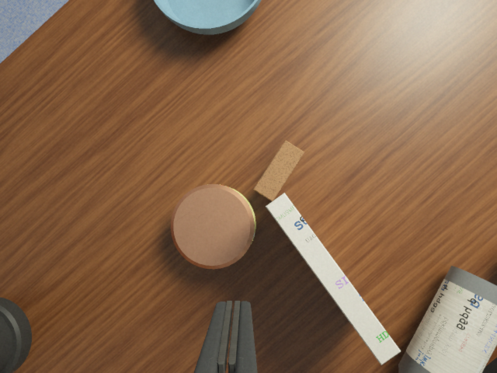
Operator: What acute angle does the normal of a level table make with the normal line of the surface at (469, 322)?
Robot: 21°
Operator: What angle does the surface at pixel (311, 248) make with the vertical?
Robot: 90°
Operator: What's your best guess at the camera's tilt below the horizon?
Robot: 85°
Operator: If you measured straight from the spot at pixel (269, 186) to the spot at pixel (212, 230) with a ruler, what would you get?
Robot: 7.2 cm
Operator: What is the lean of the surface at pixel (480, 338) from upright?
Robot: 86°
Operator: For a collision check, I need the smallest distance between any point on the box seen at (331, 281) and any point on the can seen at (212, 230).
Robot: 1.7 cm
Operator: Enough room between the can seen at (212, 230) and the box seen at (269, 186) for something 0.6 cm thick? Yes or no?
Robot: yes
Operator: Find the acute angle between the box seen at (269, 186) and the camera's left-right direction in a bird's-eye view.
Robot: 57°
